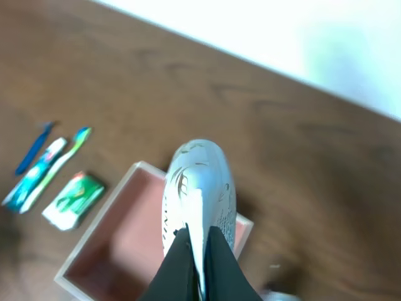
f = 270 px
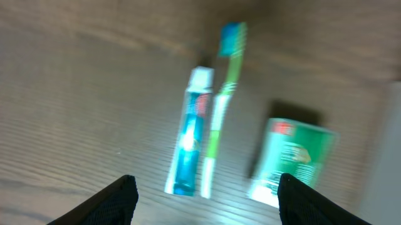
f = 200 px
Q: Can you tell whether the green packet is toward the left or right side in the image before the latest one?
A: left
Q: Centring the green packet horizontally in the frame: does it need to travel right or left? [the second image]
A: left
